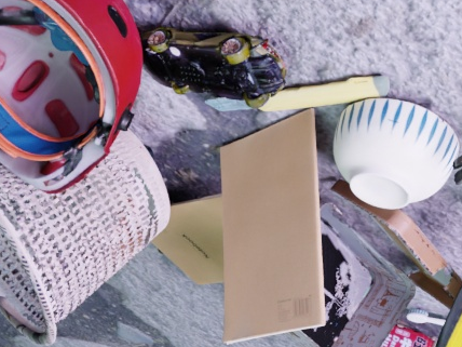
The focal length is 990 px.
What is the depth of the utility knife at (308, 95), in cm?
93.7
